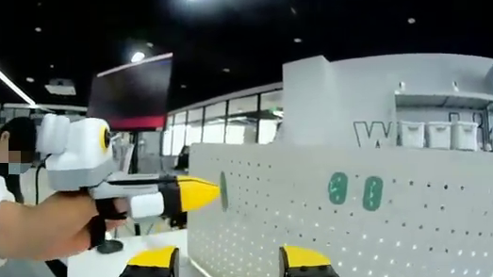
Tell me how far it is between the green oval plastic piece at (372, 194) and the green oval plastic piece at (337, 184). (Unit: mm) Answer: roughly 54 millimetres
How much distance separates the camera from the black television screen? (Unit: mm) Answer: Its depth is about 828 millimetres.
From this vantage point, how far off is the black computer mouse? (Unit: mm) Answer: Approximately 534 millimetres.
